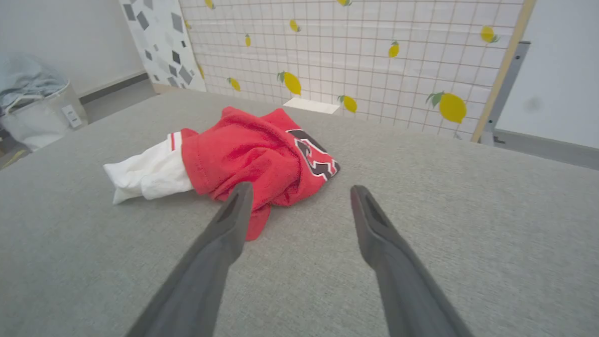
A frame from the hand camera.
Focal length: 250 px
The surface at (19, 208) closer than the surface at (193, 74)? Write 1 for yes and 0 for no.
1
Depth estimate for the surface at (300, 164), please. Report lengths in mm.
~247 millimetres
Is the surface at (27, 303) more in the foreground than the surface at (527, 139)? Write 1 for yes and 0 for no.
1
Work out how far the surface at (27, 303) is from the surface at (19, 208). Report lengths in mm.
~166 millimetres
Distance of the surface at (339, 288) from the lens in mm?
~192 millimetres
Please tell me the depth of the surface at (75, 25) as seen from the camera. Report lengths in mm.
~1460 millimetres
